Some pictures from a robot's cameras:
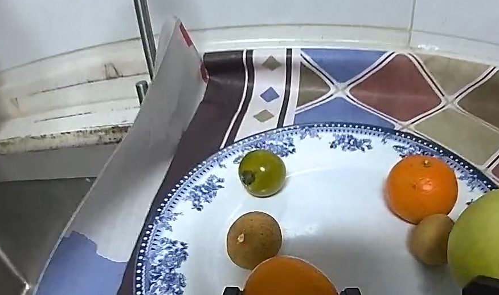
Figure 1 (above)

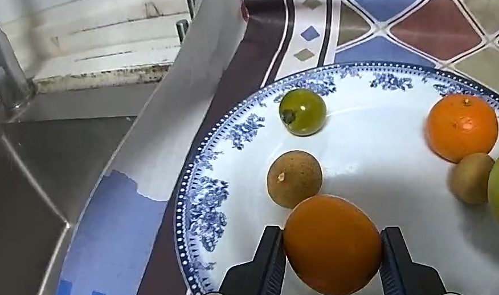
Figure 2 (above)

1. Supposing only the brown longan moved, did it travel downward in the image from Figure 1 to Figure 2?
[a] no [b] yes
a
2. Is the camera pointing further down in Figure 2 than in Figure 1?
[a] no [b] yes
b
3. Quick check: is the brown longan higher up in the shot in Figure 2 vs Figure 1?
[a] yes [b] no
a
